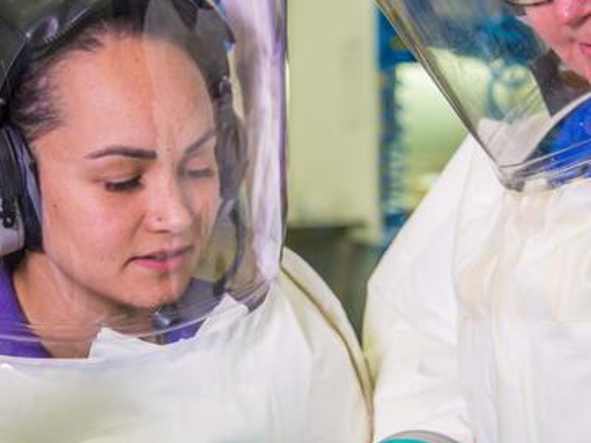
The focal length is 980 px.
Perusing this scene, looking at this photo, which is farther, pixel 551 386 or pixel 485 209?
pixel 485 209

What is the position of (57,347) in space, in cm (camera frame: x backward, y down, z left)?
(-92, 12, 22)

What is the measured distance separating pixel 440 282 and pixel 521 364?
0.24 meters

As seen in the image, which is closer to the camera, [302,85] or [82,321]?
[82,321]

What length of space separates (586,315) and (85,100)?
19.4 inches

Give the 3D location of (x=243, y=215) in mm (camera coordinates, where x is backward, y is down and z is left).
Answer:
(-981, -6, 52)

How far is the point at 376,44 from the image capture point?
3274mm

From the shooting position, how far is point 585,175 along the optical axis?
942 millimetres

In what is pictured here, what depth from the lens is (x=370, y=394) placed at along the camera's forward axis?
1.13 m

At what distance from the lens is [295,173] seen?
11.6 ft

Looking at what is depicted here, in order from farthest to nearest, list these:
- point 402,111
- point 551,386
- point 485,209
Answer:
point 402,111 > point 485,209 > point 551,386

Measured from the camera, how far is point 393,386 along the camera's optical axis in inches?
43.9

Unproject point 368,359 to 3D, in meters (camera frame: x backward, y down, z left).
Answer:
(-1.21, 0.17, -0.09)

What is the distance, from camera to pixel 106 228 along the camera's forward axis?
88cm

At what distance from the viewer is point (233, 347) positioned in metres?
0.97

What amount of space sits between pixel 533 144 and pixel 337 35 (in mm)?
2484

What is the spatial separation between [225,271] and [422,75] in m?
2.29

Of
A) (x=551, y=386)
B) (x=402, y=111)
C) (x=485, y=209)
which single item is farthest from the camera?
(x=402, y=111)

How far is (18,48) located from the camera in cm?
86

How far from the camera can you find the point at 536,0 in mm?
906

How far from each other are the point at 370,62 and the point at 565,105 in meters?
2.40

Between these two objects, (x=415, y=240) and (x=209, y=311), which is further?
(x=415, y=240)

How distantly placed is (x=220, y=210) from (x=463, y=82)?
28 cm
